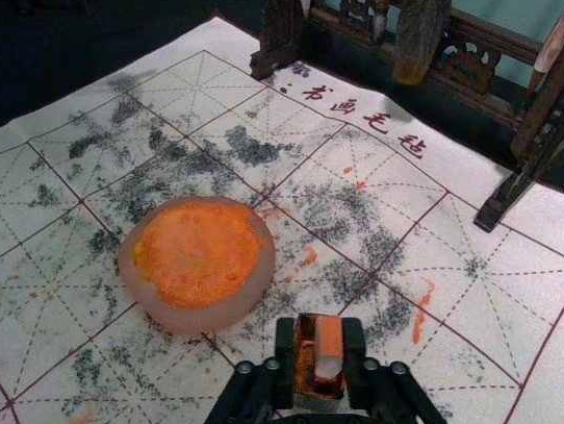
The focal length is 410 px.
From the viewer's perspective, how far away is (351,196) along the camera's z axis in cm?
29.9

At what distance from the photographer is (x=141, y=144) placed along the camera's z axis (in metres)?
0.354

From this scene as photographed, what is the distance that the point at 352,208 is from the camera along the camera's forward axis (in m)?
0.294

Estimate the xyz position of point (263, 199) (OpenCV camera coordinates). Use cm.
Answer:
(-1.3, -1.0, 31.0)

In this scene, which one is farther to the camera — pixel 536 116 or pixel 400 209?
pixel 400 209

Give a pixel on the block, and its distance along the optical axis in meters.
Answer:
[328, 349], 0.146 meters

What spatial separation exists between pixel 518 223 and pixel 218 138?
243 mm

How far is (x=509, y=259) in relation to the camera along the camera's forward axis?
0.265 meters

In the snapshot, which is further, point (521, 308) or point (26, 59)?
point (26, 59)

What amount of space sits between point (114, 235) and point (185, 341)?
0.099 m

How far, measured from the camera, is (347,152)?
1.058ft

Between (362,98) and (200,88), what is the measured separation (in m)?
0.156

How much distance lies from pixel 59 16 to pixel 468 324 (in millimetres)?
549

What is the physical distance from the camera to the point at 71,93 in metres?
0.404

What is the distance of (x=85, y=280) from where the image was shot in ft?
0.910

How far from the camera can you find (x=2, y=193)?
326 mm

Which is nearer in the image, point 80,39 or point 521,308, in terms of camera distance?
point 521,308

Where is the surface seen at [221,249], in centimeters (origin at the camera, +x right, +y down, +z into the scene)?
(-3.9, 2.4, 26.5)
